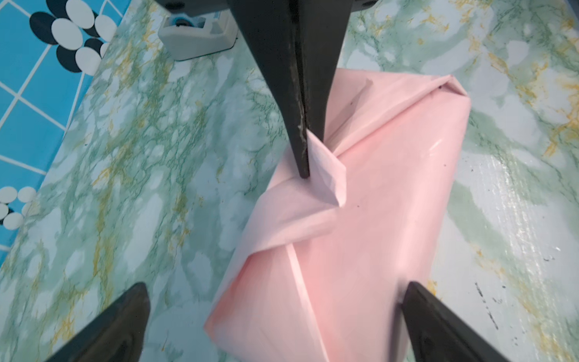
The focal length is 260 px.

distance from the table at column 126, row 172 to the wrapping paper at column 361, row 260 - 14 in
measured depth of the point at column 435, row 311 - 3 in
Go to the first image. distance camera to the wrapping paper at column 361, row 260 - 4 in
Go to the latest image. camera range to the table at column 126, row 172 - 14 in
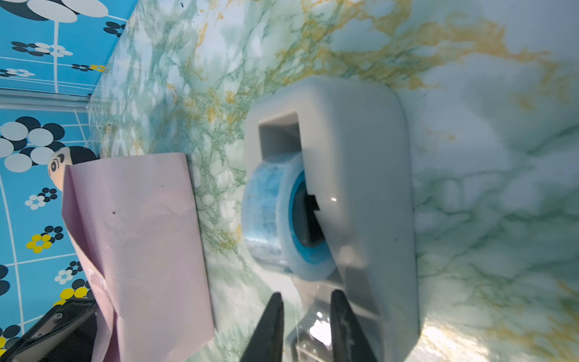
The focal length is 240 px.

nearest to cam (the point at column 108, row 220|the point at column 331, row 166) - the point at column 331, row 166
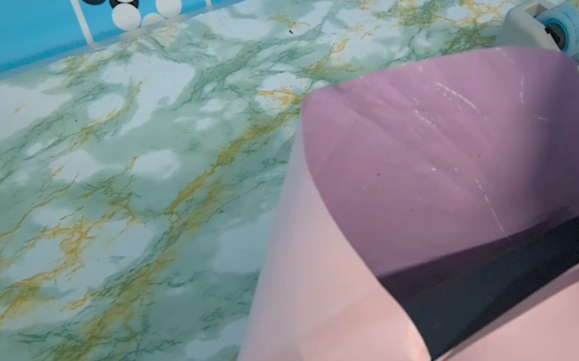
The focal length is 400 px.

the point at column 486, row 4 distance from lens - 17 in
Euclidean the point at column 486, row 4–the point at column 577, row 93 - 16 in
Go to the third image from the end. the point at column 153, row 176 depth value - 13 in
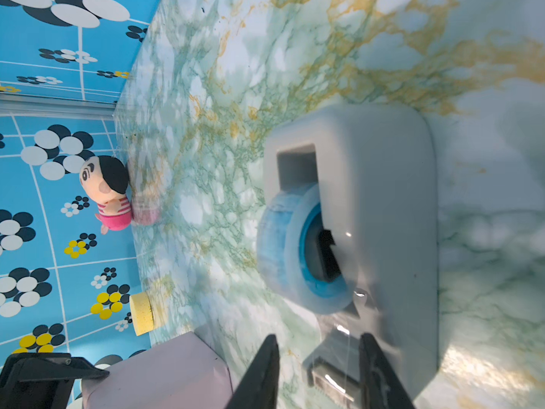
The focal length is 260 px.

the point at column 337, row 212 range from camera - 3 in
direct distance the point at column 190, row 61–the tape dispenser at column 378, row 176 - 11 in
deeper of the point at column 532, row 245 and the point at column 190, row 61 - the point at column 190, row 61
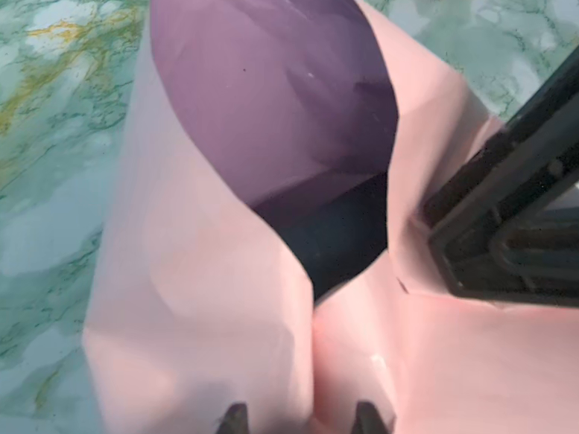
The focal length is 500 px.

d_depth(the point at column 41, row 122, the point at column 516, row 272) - 7 in
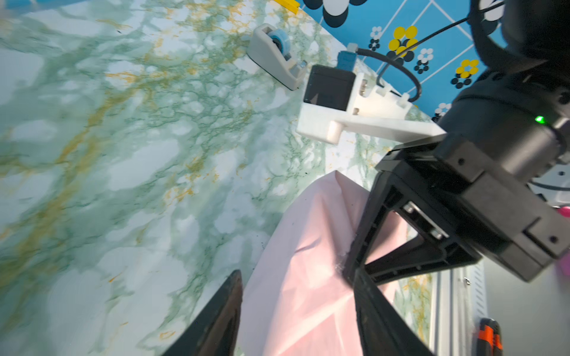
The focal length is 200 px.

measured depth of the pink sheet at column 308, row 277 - 5 in
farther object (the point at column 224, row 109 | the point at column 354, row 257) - the point at column 224, row 109
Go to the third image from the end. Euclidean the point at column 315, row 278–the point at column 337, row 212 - 1 in
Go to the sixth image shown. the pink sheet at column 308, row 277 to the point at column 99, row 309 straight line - 8 in
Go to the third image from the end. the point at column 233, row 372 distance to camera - 12 in
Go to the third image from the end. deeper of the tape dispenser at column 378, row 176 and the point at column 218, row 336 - the point at column 218, row 336
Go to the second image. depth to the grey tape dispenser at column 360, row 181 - 3 in
